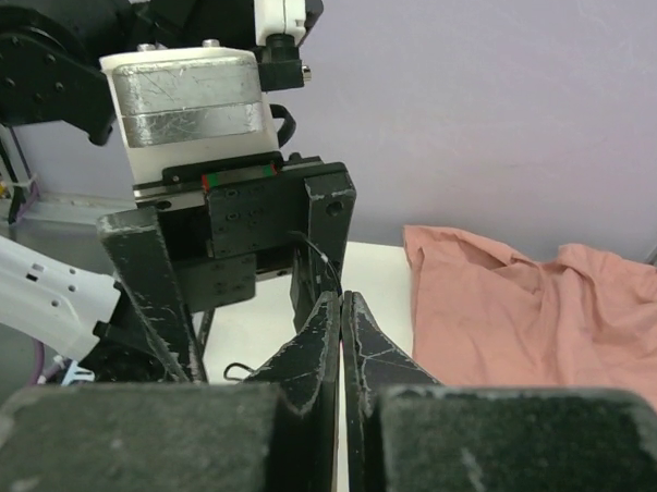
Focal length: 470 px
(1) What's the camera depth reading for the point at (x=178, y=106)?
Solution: Seen from the camera, the point at (x=178, y=106) lies at a depth of 0.147 m.
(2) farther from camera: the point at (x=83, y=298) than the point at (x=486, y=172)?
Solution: no
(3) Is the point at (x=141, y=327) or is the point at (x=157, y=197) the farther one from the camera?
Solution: Between the point at (x=141, y=327) and the point at (x=157, y=197), the one lying at greater depth is the point at (x=141, y=327).
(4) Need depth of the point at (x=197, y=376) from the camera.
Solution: The z-distance from the camera to the point at (x=197, y=376) is 0.210 m.
